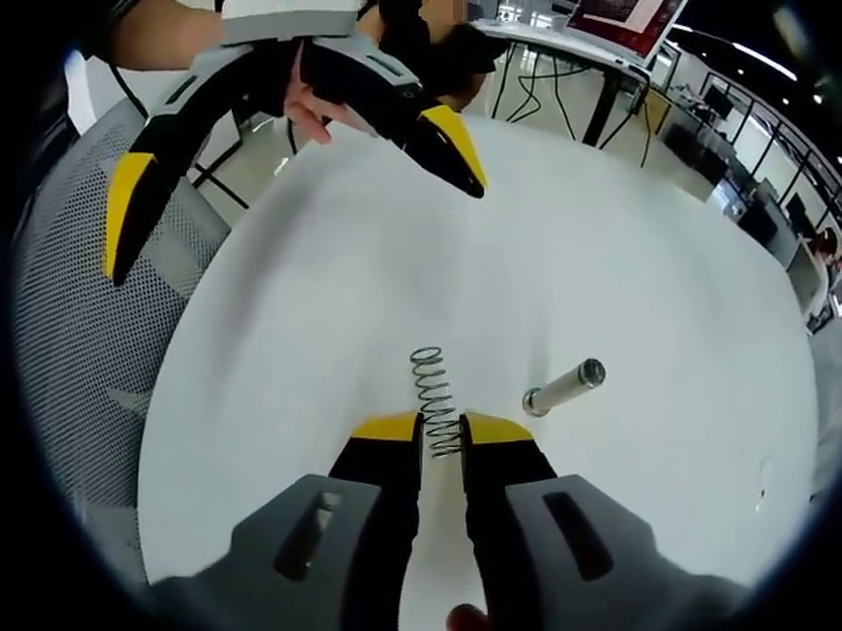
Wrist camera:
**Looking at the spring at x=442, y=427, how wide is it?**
1.6 cm.

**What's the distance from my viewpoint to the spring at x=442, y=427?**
13.0 cm.

